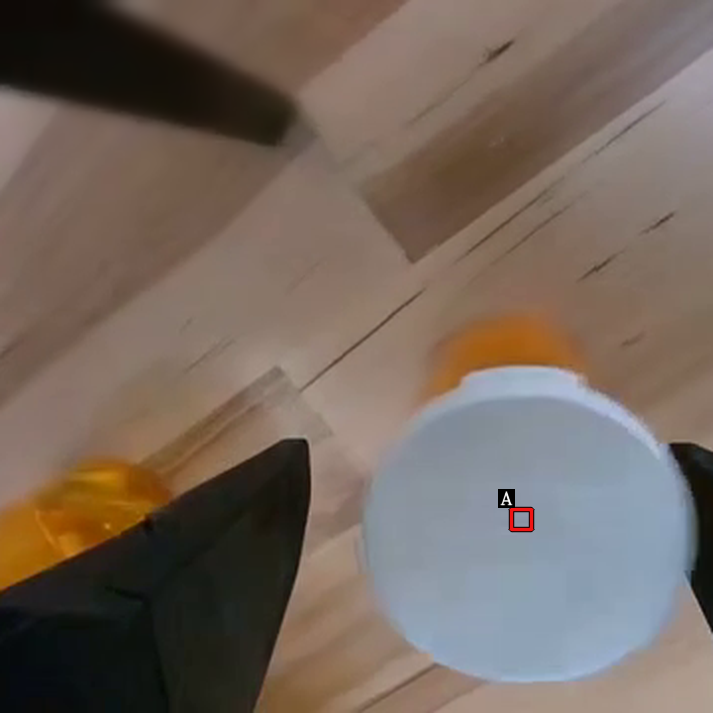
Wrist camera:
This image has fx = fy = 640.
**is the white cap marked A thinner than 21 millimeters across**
Nope.

